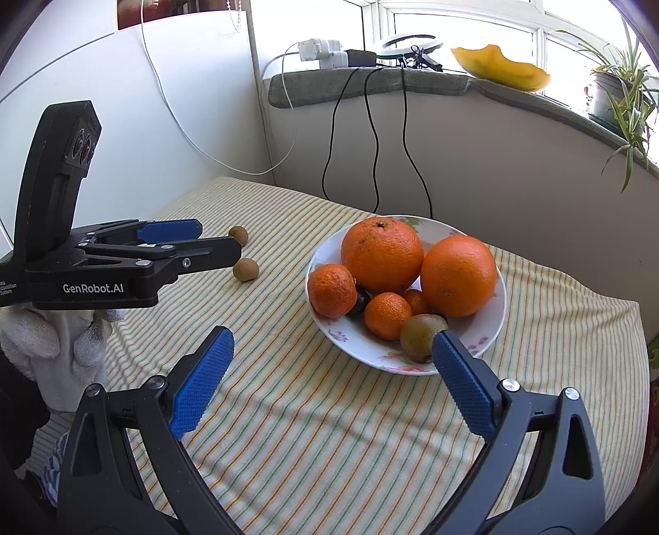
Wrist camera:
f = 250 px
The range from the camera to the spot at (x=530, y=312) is 19.4 cm.
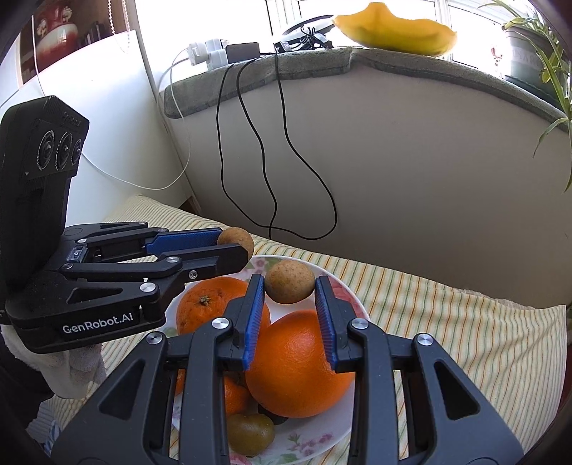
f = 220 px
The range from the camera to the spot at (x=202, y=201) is 59.1 cm.
